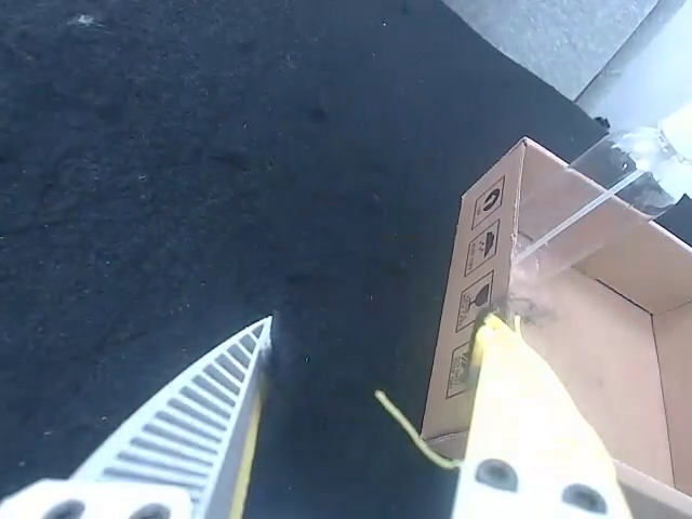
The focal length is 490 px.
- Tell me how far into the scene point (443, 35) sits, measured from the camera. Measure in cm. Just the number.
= 37.5
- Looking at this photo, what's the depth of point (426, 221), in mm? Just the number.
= 273
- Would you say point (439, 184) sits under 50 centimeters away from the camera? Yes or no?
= yes
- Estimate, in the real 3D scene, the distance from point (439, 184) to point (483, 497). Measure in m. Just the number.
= 0.236
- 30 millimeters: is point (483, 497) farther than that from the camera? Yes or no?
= yes
